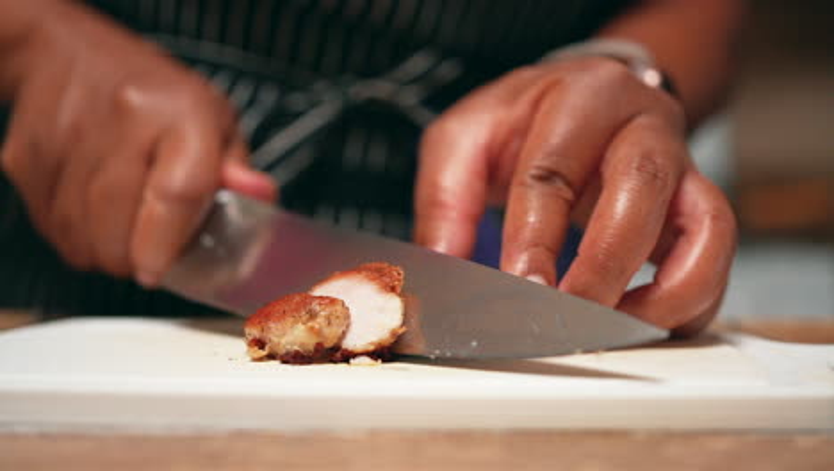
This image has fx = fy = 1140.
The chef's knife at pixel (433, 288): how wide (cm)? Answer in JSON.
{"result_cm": 4.3}
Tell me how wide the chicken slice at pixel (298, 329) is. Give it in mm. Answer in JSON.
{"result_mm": 27}
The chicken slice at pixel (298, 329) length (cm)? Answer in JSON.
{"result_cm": 4.2}
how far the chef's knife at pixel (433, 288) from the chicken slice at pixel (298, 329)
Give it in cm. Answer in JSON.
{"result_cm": 6.1}
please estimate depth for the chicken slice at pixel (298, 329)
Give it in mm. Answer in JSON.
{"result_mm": 449}
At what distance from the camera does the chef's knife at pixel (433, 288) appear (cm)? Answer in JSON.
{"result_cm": 47.3}
